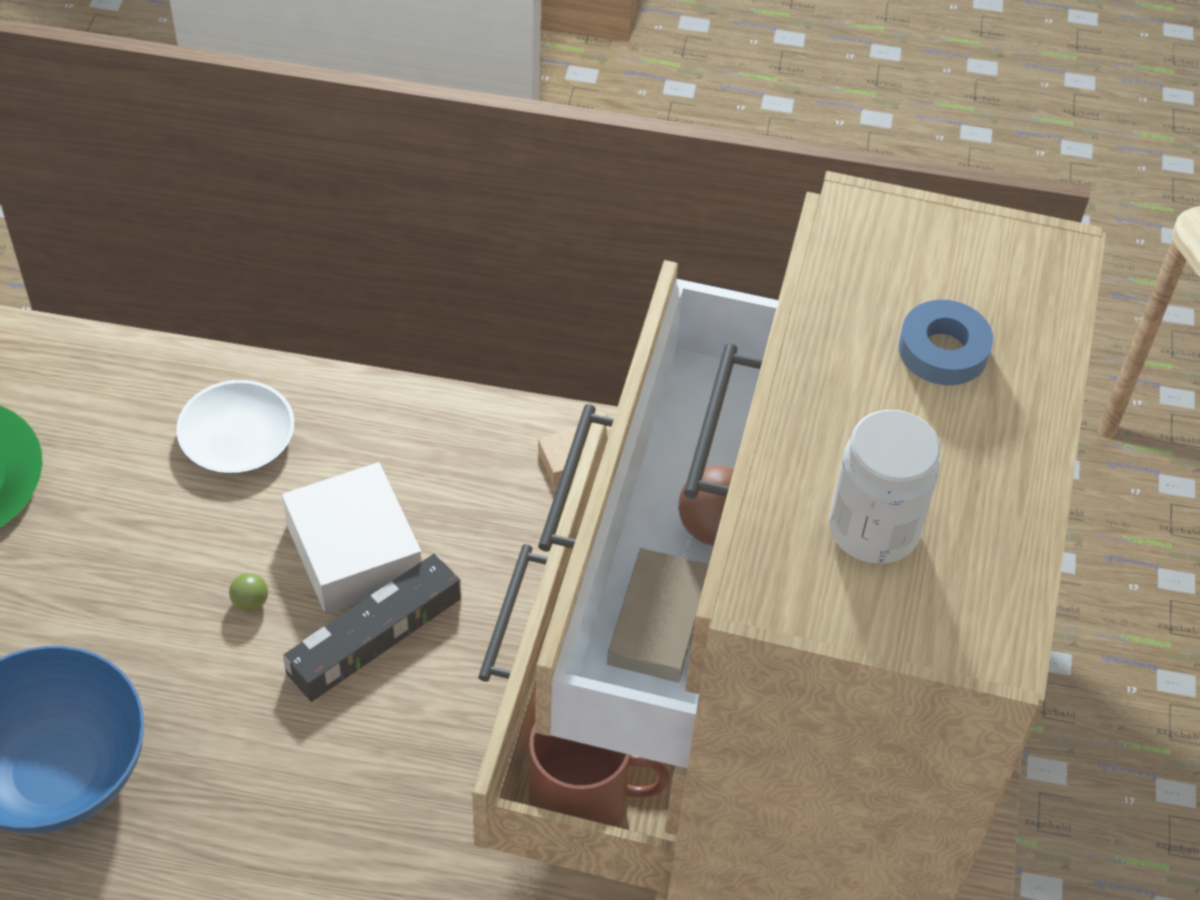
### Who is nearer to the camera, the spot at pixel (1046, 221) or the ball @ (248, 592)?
The spot at pixel (1046, 221) is nearer the lens.

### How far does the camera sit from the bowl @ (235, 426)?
Around 2.14m.

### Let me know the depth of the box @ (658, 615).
Estimated at 1.57m.

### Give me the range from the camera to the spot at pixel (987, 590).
Approximately 1.35m.

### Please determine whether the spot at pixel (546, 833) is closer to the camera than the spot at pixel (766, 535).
nope

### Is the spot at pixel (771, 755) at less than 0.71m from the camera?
nope

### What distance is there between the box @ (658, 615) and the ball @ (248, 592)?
Just about 0.57m.

